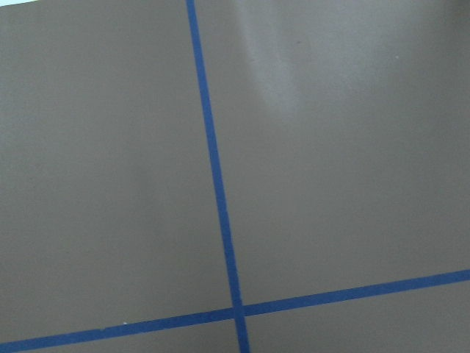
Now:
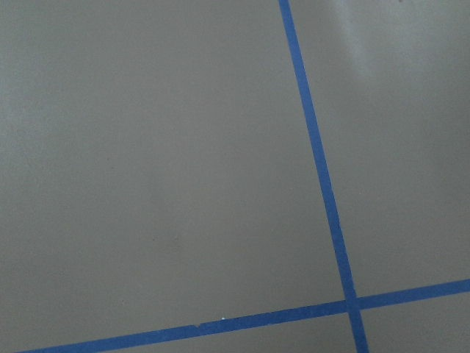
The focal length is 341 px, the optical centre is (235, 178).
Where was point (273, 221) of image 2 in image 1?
[174, 237]
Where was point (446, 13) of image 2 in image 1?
[337, 53]
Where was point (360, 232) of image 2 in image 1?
[249, 246]
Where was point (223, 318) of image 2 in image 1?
[125, 322]
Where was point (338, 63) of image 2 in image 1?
[239, 97]
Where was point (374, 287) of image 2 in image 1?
[258, 296]
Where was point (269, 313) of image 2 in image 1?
[166, 319]
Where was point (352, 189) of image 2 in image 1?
[244, 209]
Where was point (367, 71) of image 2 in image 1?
[264, 105]
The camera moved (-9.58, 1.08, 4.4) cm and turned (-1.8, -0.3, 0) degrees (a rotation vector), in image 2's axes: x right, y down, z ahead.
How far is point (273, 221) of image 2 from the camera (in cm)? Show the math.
Match in image 1: (174, 237)
Lens distortion: small
Corrected for the turn = (174, 237) rotated by (1.8, 0.3, 0) degrees = (176, 226)
Shift in x = 176 - 273 = -97 px
Pixels from centre = 176 - 235 = -59 px
Depth = (focal length * move right - pixels from centre * move ahead) / shift = (341 * (-9.58) - (-59) * 4.4) / (-97) = (-3266.78 - (-259.6)) / (-97) = -3007.18 / (-97) = 31.0 cm
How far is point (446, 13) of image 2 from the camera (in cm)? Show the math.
Match in image 1: (337, 53)
Lens distortion: small
Corrected for the turn = (337, 53) rotated by (1.8, 0.3, 0) degrees = (340, 40)
Shift in x = 340 - 446 = -106 px
Pixels from centre = 340 - 235 = 105 px
Depth = (focal length * move right - pixels from centre * move ahead) / shift = (341 * (-9.58) - 105 * 4.4) / (-106) = (-3266.78 - 462) / (-106) = -3728.78 / (-106) = 35.2 cm
